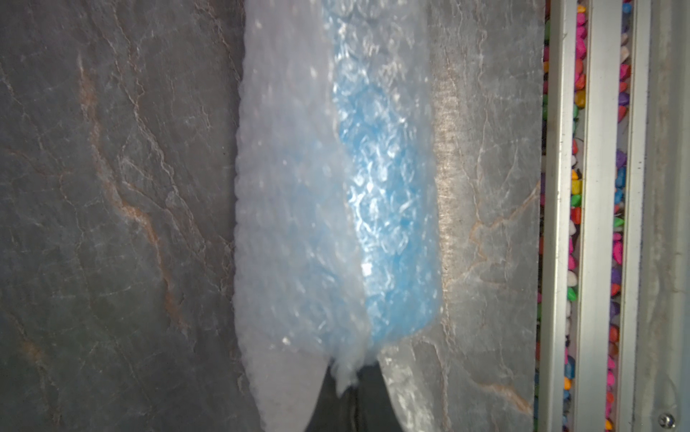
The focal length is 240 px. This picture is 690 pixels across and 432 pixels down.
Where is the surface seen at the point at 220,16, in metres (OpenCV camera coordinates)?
(-0.080, -0.117, 0.153)

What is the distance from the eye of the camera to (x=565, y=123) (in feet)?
0.527

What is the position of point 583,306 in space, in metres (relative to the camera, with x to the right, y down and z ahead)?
(0.163, 0.060, 0.166)

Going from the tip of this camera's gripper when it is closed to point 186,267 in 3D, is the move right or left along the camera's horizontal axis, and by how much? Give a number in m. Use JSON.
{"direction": "left", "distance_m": 0.106}

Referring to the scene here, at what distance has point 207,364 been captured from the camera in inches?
6.40

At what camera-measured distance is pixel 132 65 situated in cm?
15.4

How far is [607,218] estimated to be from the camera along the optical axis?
16.3 centimetres

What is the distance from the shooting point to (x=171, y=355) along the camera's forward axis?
0.533ft

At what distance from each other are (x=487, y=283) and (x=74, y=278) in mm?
275

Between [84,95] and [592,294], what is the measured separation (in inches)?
14.13

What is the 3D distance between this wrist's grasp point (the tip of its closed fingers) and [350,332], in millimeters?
19

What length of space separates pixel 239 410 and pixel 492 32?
0.287 m

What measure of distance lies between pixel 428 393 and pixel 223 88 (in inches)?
9.16

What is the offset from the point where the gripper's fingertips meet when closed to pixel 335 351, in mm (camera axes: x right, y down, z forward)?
(-4, -7, -15)

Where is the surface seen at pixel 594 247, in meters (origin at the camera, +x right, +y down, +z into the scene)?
(0.169, 0.022, 0.164)

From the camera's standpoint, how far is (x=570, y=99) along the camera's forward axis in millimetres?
160

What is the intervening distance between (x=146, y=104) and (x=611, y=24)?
1.007ft

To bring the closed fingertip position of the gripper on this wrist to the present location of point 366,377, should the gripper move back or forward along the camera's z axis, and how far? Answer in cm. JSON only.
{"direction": "back", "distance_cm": 2.4}

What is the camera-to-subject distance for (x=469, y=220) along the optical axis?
0.159 metres

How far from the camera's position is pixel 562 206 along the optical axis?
0.162m

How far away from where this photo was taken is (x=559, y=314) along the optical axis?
6.49 inches

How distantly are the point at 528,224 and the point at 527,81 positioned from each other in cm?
8.6
